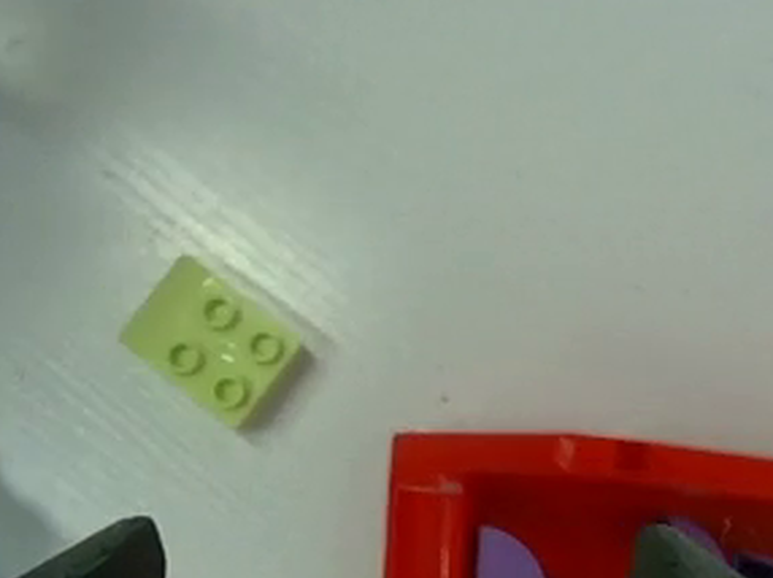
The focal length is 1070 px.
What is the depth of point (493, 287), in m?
0.317
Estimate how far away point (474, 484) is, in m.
0.274
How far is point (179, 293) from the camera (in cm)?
30.5
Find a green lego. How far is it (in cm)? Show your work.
Pixel: (206, 336)
Opposite edges: (151, 292), (274, 389)
Size in pixels = sqrt((274 - 151)^2 + (389 - 292)^2) = 157 px
Real size ≈ 4.7 cm
Distance = focal length * real size / size in pixels = 1070 * 4.7 / 157 = 32.0 cm
